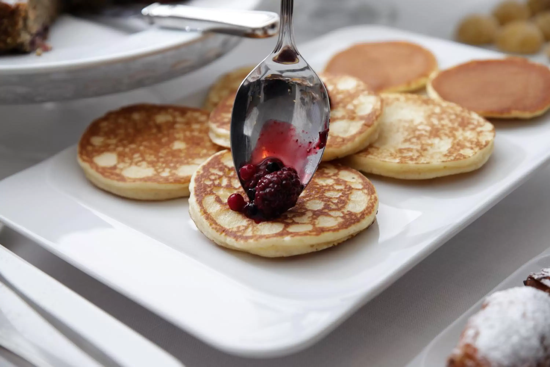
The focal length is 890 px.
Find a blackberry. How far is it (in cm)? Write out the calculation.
Location: (278, 192)
Edge pixels: (260, 212), (296, 172)
Size in pixels = √((296 - 260)² + (212 - 172)²) = 54 px
True size ≈ 2.2 cm
Distance from the camera = focal length × true size / size in pixels = 890 × 2.2 / 54 = 36.3 cm
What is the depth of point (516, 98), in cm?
46.4
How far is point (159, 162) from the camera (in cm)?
42.4
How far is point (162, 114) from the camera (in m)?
0.468
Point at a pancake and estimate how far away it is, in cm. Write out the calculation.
Location: (296, 226)
Edge pixels: (189, 208), (375, 212)
Size in pixels = √((375 - 189)² + (212 - 208)²) = 186 px
True size ≈ 7.9 cm
Distance from the camera = focal length × true size / size in pixels = 890 × 7.9 / 186 = 37.8 cm
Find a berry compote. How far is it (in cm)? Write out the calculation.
Location: (267, 190)
Edge pixels: (231, 209), (297, 173)
Size in pixels = √((297 - 231)² + (209 - 173)²) = 75 px
True size ≈ 3.1 cm
Distance from the camera = focal length × true size / size in pixels = 890 × 3.1 / 75 = 36.8 cm
